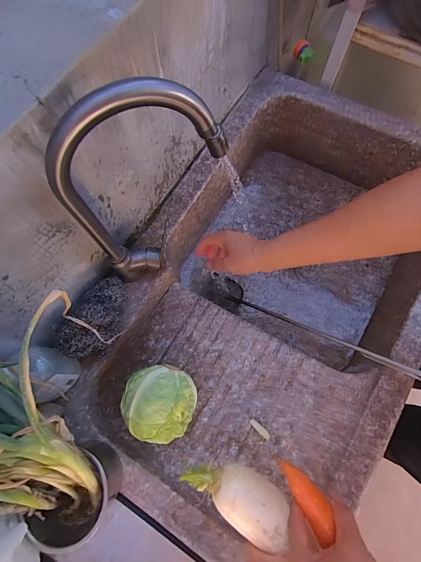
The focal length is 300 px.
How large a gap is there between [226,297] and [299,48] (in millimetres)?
608

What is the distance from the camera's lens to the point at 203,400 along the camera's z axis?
0.522 metres

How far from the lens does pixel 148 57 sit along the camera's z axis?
1.195ft

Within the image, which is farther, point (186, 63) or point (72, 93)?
point (186, 63)

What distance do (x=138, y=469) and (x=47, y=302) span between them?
30.5 cm

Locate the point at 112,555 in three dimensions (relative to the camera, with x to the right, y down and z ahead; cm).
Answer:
(-14.2, 39.9, 43.7)

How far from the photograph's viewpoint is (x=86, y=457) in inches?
15.26

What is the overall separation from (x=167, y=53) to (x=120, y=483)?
0.609 meters

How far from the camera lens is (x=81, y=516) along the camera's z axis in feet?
1.382

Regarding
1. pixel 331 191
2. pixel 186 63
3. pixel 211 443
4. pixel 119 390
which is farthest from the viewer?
pixel 331 191

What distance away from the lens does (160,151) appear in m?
0.500

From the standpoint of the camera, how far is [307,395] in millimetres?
494

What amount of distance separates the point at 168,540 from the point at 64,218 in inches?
18.81

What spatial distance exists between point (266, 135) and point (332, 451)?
2.274 feet

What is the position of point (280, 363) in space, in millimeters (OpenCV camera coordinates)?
(121, 143, 522)

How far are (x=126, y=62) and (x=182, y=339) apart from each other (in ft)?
1.397

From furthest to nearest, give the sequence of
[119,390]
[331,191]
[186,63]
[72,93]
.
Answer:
[331,191] → [119,390] → [186,63] → [72,93]

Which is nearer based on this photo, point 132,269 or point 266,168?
point 132,269

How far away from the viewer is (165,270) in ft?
1.809

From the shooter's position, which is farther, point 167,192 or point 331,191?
point 331,191

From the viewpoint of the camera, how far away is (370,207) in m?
0.332

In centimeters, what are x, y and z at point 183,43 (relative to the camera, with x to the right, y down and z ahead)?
(-3.7, -32.2, 40.7)

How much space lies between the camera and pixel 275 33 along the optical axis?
2.103ft
